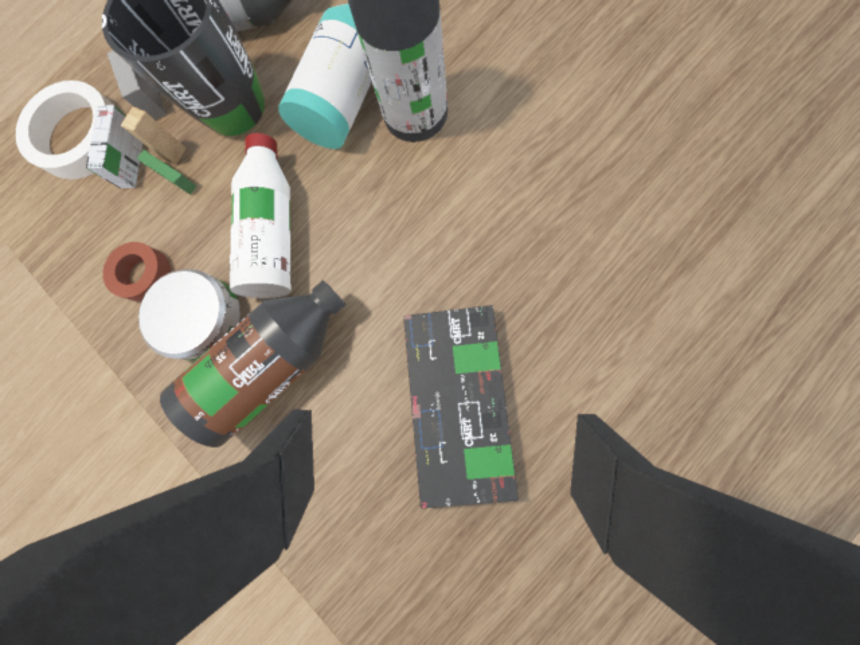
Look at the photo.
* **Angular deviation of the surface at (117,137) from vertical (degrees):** 0
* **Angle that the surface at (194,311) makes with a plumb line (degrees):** 90
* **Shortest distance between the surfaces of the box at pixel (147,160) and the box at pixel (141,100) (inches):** 2
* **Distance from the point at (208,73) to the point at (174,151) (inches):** 5
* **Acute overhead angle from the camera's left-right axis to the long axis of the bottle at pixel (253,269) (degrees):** 86
